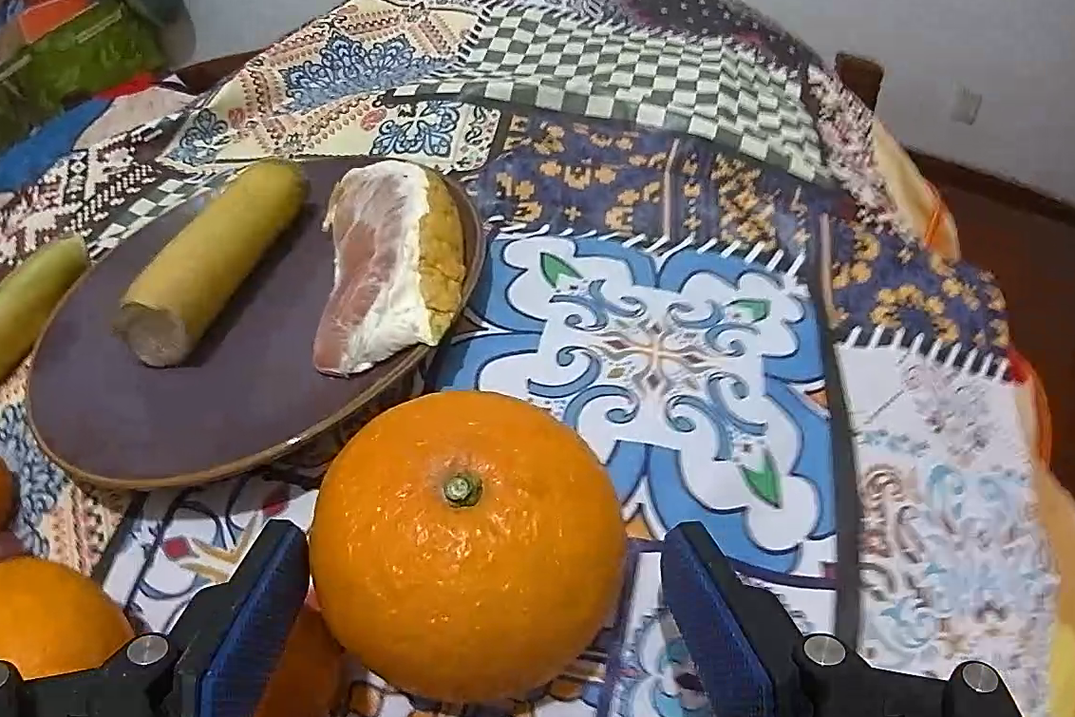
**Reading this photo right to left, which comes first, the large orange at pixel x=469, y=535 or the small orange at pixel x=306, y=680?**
the large orange

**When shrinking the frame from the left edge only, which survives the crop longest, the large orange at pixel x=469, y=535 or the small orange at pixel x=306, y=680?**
the large orange

